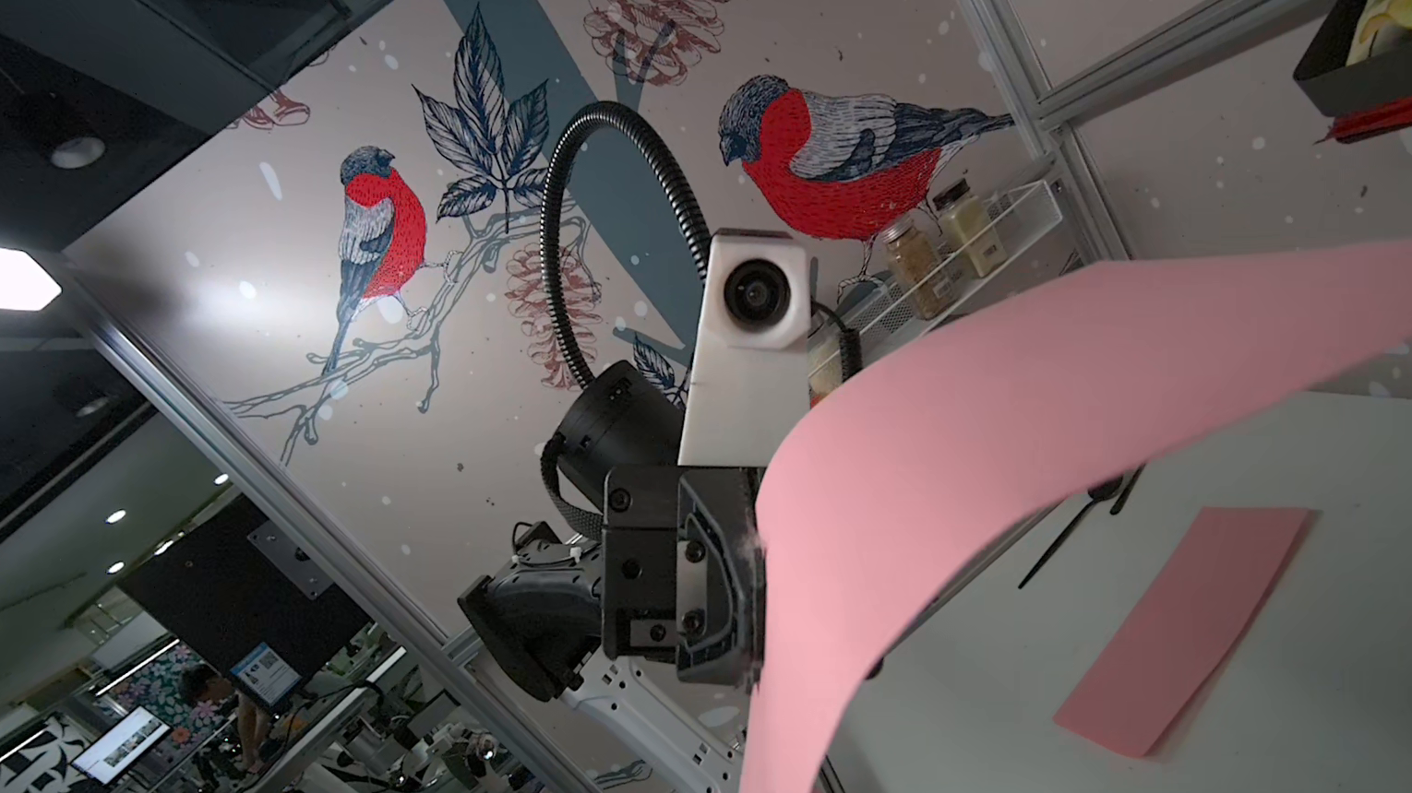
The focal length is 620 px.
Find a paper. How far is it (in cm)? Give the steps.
Location: (1194, 611)
Edge pixels: (1146, 591), (1230, 650)
Span in the image = √((1230 - 1146)² + (650 - 591)²) = 103 px
Real span ≈ 9.5 cm
Depth = focal length · real span / span in the image = 620 · 9.5 / 103 = 57.2 cm
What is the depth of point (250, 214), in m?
0.676
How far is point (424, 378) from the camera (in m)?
0.748
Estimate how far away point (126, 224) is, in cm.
64.8
